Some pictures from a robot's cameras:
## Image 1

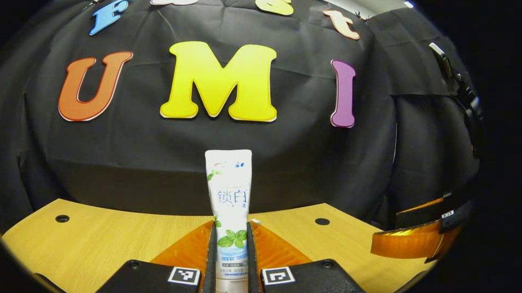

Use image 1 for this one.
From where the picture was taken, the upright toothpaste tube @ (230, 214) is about 116mm away.
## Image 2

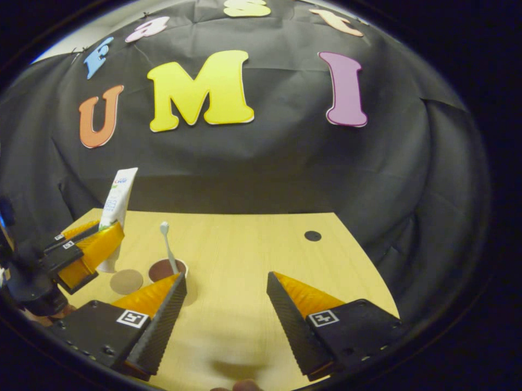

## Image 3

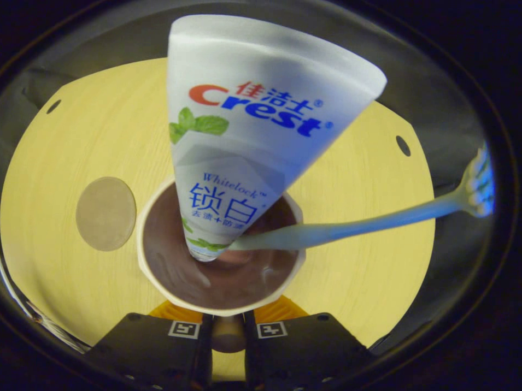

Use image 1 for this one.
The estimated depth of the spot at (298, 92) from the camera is 546mm.
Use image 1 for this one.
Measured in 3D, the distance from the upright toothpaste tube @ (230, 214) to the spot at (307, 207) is 634mm.
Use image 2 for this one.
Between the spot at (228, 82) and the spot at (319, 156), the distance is 374mm.
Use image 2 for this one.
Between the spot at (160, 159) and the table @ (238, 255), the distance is 432mm.
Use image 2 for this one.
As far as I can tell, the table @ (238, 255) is 415mm from the camera.
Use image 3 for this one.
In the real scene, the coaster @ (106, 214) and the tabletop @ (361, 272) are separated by 315mm, point to point.
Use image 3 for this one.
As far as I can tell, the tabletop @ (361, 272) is 181mm from the camera.
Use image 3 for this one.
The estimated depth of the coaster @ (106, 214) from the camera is 131mm.
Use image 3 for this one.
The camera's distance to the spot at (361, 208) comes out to 200mm.
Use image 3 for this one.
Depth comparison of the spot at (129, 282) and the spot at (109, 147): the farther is the spot at (109, 147).
